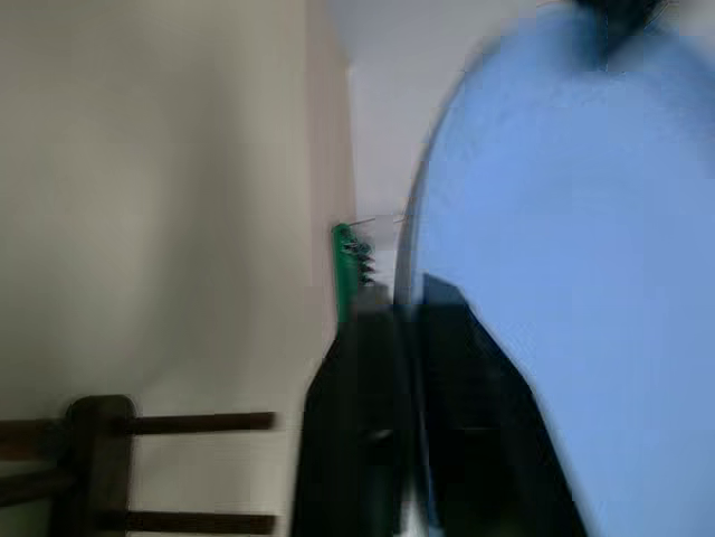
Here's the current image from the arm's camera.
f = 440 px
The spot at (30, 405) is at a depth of 18.1 cm.
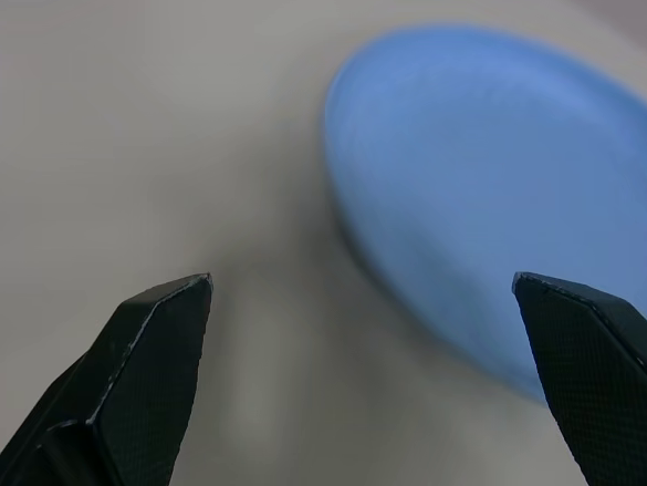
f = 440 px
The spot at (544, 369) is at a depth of 8.6 cm.
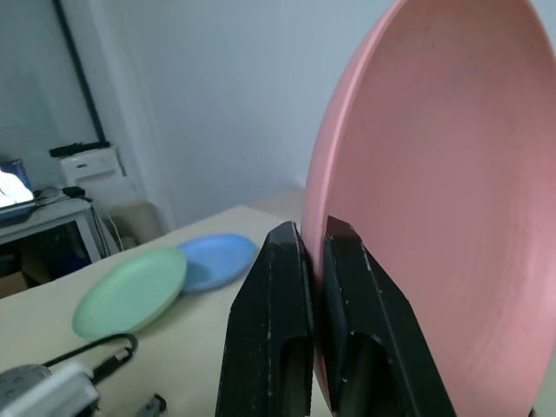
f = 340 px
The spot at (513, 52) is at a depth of 14.6 cm.
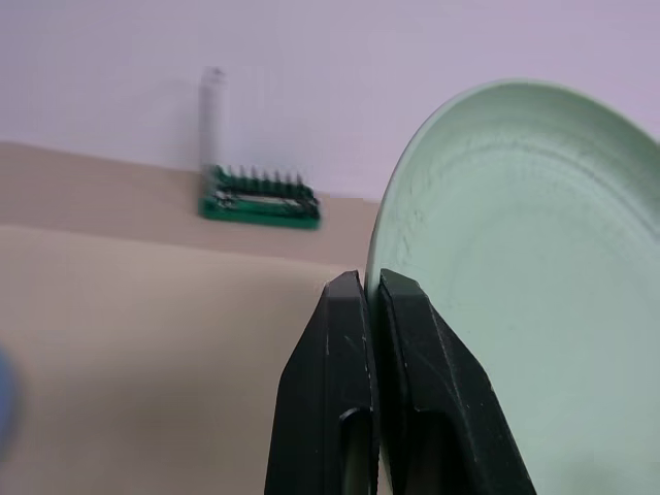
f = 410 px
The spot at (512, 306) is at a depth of 13.9 cm.
